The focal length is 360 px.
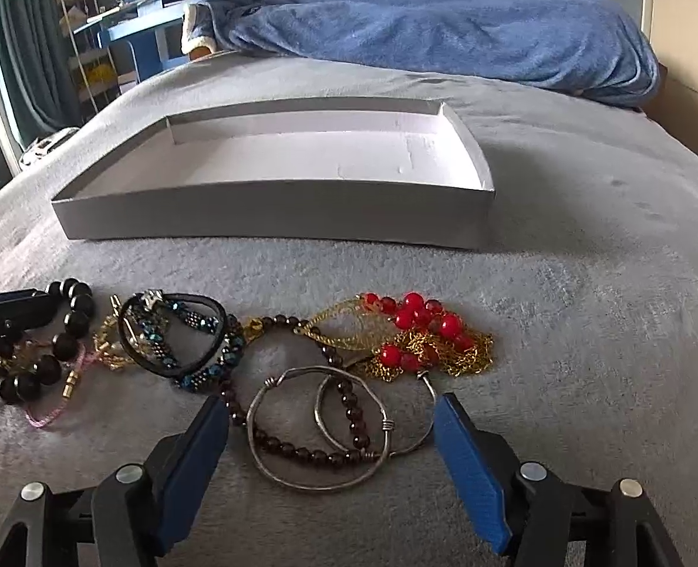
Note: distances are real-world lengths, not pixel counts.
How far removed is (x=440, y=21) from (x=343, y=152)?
795mm

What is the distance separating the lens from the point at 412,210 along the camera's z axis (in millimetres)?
180

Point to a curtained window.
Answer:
[22, 44]

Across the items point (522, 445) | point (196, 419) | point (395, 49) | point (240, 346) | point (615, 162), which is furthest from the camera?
point (395, 49)

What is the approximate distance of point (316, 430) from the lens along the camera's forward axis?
117 mm

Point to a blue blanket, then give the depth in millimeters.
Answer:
(450,37), 760 millimeters

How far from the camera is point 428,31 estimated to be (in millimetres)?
768

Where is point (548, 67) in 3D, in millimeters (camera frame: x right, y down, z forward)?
(506, -553, 689)

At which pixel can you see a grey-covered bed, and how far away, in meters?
(596, 290), 0.171 meters

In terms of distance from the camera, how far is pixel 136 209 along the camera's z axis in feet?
0.626

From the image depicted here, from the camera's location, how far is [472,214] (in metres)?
0.177

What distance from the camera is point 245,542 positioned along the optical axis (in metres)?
0.085

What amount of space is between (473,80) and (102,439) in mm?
811

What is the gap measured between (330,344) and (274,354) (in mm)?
23

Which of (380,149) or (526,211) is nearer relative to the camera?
(526,211)

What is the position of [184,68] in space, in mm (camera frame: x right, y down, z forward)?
(-383, -528, 694)

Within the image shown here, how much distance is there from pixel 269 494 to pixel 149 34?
2213 mm

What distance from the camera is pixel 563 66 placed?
666 mm

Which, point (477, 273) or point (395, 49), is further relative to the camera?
point (395, 49)

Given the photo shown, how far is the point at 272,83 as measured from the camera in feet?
1.912
